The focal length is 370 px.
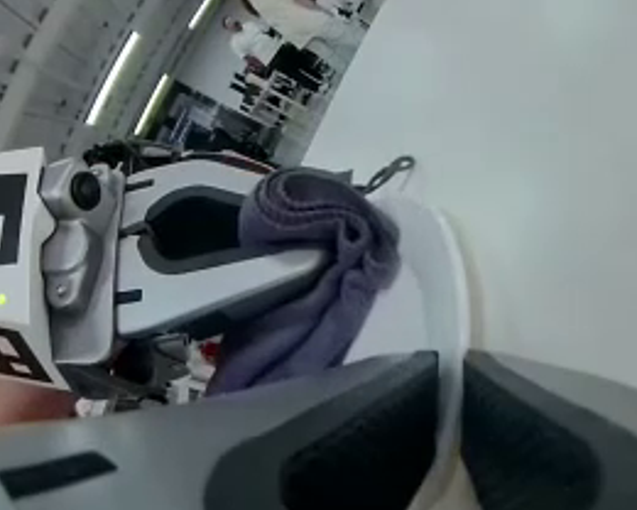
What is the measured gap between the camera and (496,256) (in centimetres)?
12.9

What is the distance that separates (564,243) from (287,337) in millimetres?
128

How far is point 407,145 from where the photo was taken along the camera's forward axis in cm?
22.8

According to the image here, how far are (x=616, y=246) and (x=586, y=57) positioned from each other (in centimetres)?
8.3

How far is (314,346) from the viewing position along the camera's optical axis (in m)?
0.183

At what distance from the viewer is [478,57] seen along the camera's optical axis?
17.9cm

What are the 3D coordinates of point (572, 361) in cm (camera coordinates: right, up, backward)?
(7.2, -3.6, -9.3)

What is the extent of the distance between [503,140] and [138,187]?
7.40 inches

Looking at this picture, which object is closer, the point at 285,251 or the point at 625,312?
the point at 625,312

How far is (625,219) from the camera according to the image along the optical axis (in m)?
0.081

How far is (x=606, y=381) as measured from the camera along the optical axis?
8.8 cm

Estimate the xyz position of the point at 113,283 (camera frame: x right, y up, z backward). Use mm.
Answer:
(-94, -15, -176)

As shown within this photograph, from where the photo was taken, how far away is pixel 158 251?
0.185 metres

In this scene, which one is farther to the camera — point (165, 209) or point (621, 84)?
point (165, 209)

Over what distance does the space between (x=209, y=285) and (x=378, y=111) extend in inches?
8.20

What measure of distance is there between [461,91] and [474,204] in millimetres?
82

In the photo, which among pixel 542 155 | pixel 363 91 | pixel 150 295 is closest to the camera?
pixel 542 155

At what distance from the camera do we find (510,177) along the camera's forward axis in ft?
0.433

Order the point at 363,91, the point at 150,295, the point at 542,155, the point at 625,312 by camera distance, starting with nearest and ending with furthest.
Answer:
the point at 625,312 < the point at 542,155 < the point at 150,295 < the point at 363,91

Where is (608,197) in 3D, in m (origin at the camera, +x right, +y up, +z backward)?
(0.087, 0.014, -0.088)

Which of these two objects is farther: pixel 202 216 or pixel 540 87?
pixel 202 216

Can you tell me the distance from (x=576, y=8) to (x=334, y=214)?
148mm

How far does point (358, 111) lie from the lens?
345mm
